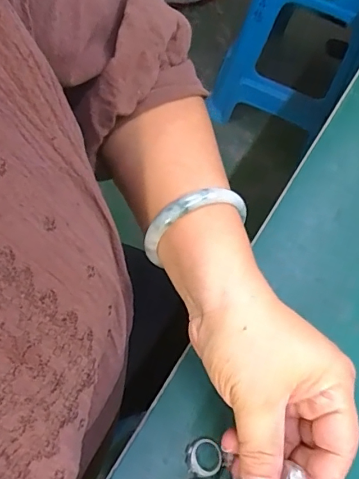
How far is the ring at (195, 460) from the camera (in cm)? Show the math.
Edges: (203, 437), (203, 478)
True size: about 2.7 cm
Size in pixels = 478 - 437 = 41 px
Focal length: about 440 px
Distance = focal length * true size / size in pixels = 440 * 2.7 / 41 = 29.0 cm
